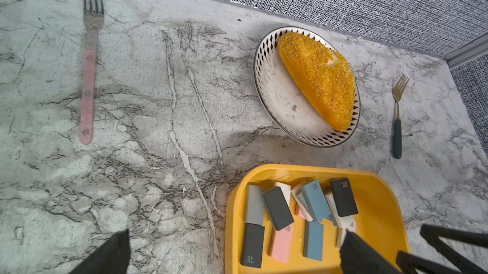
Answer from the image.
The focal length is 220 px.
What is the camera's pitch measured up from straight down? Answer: About 28°.
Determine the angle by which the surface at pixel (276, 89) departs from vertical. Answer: About 89°.
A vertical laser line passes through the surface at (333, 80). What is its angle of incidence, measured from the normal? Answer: About 21°.
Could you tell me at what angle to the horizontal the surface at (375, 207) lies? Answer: About 82°.
